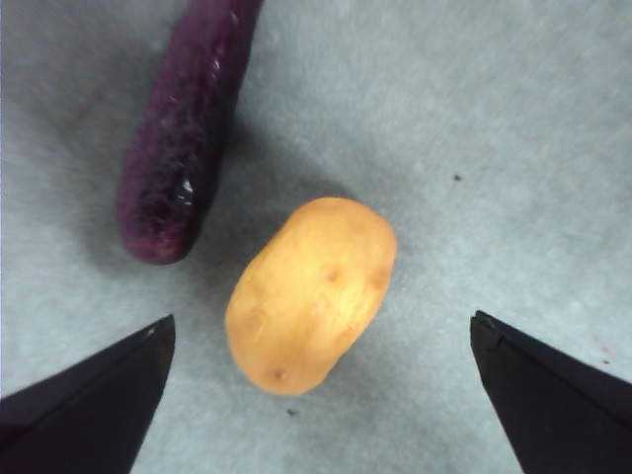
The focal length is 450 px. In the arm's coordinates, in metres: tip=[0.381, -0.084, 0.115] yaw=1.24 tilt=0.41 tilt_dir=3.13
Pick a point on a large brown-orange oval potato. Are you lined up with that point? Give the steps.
Large brown-orange oval potato: at (308, 295)
Where the gripper would land: (340, 307)
Offset right in the image: about -0.012 m
Offset up in the image: about 0.005 m
Image right, in the arm's axes = (cos(yaw), sin(yaw)) = (cos(1.24), sin(1.24)) = (0.325, 0.946)
Image up, in the arm's axes = (-sin(yaw), cos(yaw)) = (-0.946, 0.325)
Move = offset right * image right + offset up * image up = -0.012 * (0.325, 0.946) + 0.005 * (-0.946, 0.325) = (-0.009, -0.010) m
Target = tip + move = (0.381, -0.084) + (-0.009, -0.010) = (0.372, -0.094) m
Length of the move = sqrt((-0.009)^2 + (-0.010)^2) = 0.013 m
Lined up (within 0.02 m)? 0.013 < 0.02, so yes
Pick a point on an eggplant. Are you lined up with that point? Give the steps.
Eggplant: at (168, 185)
Where the gripper would land: (340, 307)
Offset right in the image: about -0.079 m
Offset up in the image: about 0.054 m
Image right, in the arm's axes = (cos(yaw), sin(yaw)) = (cos(1.24), sin(1.24)) = (0.325, 0.946)
Image up, in the arm's axes = (-sin(yaw), cos(yaw)) = (-0.946, 0.325)
Move = offset right * image right + offset up * image up = -0.079 * (0.325, 0.946) + 0.054 * (-0.946, 0.325) = (-0.077, -0.057) m
Target = tip + move = (0.381, -0.084) + (-0.077, -0.057) = (0.304, -0.141) m
Length of the move = sqrt((-0.077)^2 + (-0.057)^2) = 0.096 m
Lined up (within 0.02 m)? 0.096 >= 0.02, so no
